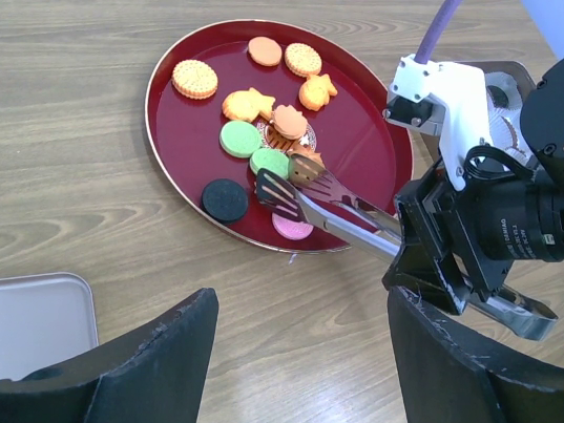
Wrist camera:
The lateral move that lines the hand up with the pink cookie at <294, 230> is 0.4 inches left.
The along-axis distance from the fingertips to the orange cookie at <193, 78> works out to 13.2 inches.
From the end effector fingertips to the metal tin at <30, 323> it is 10.5 inches.
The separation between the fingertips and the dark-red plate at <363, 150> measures 14.7 inches.
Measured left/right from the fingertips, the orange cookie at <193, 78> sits 4.6 inches left.
